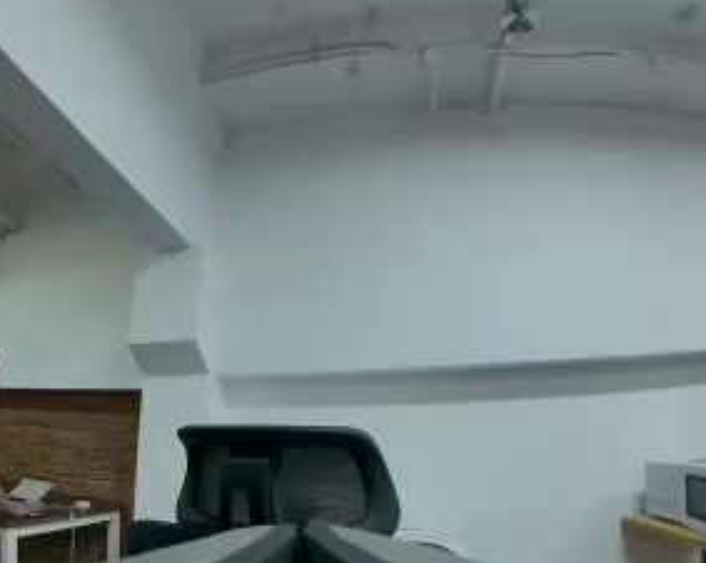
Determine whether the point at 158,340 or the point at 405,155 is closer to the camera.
the point at 158,340
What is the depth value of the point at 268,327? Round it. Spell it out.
one hundred eighty-seven centimetres
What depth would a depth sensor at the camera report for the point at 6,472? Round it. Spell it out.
one hundred seventy-eight centimetres
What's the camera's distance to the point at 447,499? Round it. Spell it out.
one hundred fifty-six centimetres
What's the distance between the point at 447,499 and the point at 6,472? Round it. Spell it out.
two hundred ninety-two centimetres
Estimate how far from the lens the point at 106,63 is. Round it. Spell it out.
one hundred twenty-five centimetres
